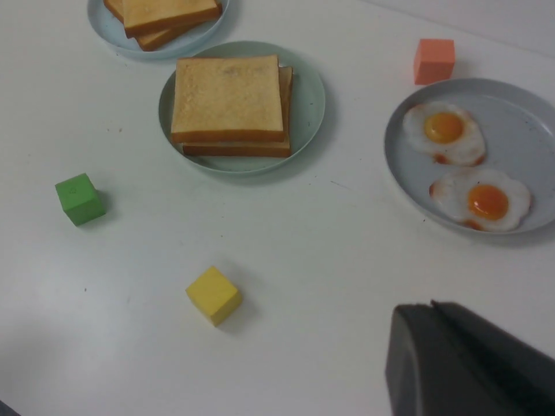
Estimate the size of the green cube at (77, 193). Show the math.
Actual span: about 4.8 cm
Edges: (71, 178), (90, 221)
Span in pixels = sqrt((90 - 71)^2 + (221 - 178)^2) = 47 px
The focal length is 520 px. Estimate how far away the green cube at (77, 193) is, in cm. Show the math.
Depth = focal length * actual span / span in pixels = 520 * 4.8 / 47 = 53.1 cm
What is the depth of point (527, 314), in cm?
46.1
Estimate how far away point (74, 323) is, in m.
0.504
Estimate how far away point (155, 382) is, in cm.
47.0
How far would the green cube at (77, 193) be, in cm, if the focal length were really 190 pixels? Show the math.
Depth = focal length * actual span / span in pixels = 190 * 4.8 / 47 = 19.4 cm
